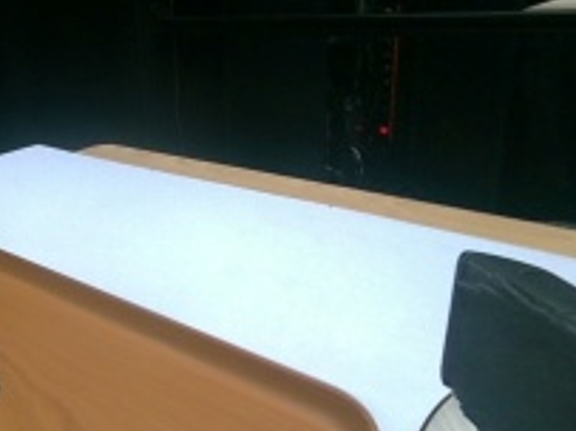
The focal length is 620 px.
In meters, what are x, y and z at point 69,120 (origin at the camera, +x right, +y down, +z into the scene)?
(-0.501, -0.222, 1.370)

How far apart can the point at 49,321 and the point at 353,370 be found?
16.5 cm

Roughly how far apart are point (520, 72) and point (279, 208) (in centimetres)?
145.3

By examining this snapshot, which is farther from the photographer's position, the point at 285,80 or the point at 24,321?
the point at 285,80

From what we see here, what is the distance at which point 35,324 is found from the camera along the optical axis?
12.68 inches

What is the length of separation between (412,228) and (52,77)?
42.83 inches

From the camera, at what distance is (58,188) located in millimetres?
558

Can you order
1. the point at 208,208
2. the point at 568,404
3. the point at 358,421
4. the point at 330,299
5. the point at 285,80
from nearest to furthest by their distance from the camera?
1. the point at 568,404
2. the point at 358,421
3. the point at 330,299
4. the point at 208,208
5. the point at 285,80

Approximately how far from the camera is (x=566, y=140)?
1.883 metres

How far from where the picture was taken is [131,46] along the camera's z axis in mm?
1470

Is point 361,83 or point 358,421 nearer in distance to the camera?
point 358,421

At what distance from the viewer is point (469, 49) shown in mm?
1734

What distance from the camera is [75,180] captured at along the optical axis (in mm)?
576

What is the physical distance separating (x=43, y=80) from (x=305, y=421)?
48.20 inches

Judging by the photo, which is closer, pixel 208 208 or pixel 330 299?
pixel 330 299

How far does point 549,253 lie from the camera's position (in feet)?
1.401

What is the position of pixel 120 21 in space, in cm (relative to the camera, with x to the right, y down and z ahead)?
(-40.0, -46.7, 145.2)

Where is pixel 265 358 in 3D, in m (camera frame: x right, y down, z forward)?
(-0.011, 0.065, 0.281)

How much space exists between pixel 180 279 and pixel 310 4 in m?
1.303

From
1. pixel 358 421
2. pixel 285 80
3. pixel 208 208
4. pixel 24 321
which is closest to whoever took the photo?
pixel 358 421

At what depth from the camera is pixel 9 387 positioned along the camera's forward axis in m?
0.269

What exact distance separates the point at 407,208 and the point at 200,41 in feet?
3.914

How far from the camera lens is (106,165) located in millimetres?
623
